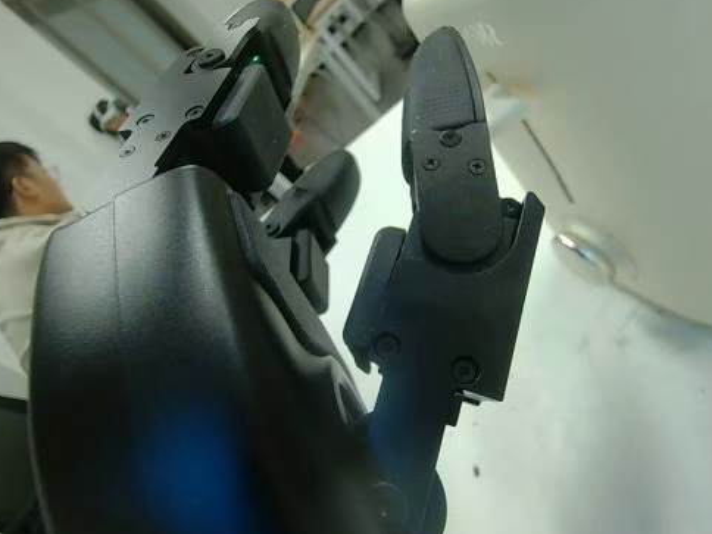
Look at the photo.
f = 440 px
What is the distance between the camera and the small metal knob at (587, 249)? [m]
approx. 0.171 m

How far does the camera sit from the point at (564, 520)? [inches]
approx. 6.3 in

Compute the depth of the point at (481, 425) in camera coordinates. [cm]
approx. 21.0 cm

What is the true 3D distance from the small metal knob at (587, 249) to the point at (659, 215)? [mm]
approx. 34 mm

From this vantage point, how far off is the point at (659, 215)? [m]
approx. 0.140 m

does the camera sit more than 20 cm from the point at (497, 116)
no

